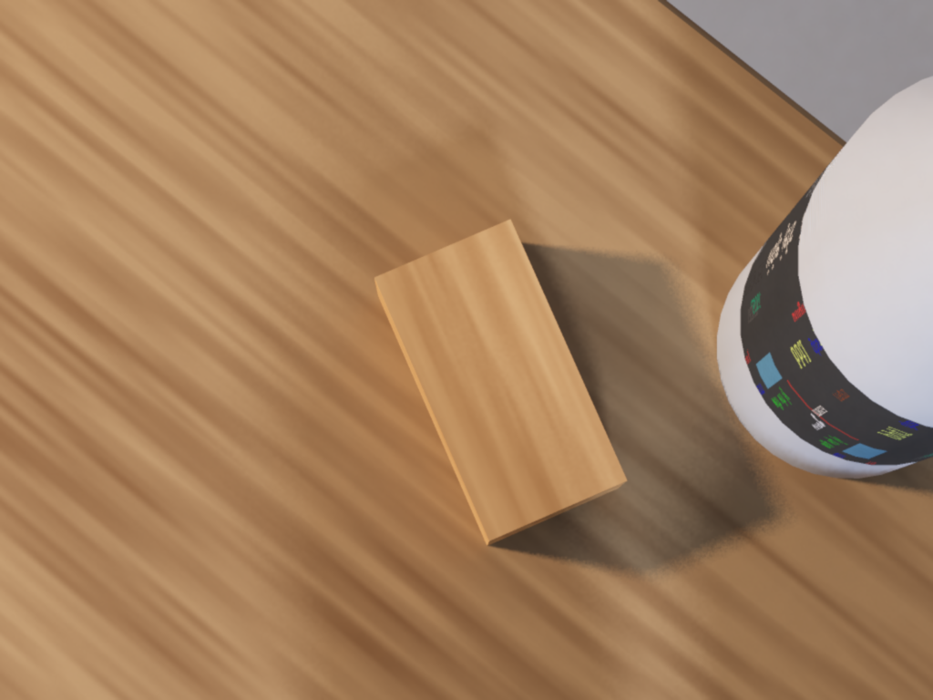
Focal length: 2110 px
Estimate the camera's range to the block at 499,382. Answer in a sentence. I'd say 45.9 centimeters.
Estimate the camera's range to the point at 400,464. Answer in a sentence. I'd say 48.3 centimeters.
Estimate the camera's range to the point at 883,320. Answer in a sentence. I'd say 33.9 centimeters.
Estimate the camera's range to the point at 514,415. Answer in a sentence. I'd say 45.8 centimeters.
Estimate the camera's range to the point at 692,413. Answer in a sentence. I'd say 48.5 centimeters.
Estimate the camera's range to the point at 881,143. Answer in a sentence. I'd say 34.1 centimeters.
Estimate depth: the point at 801,184. Tell me briefly. Estimated at 49.2 centimeters.
